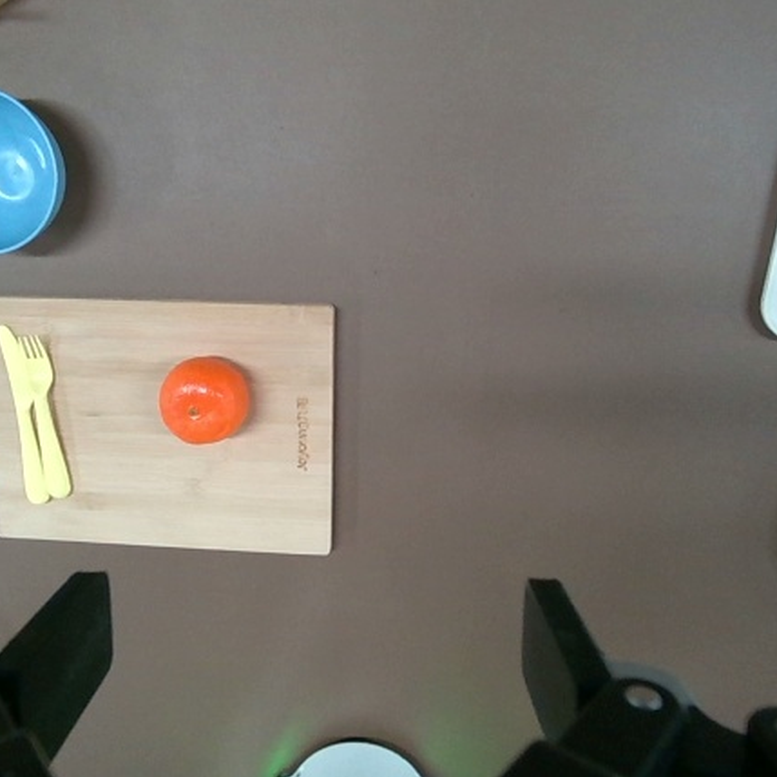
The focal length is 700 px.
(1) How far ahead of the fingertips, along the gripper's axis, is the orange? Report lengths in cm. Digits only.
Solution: 42.3
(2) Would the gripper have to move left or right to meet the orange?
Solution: left
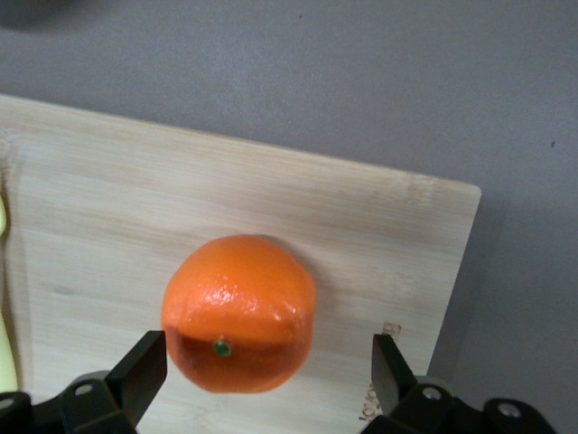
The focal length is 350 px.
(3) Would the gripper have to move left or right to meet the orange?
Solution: left
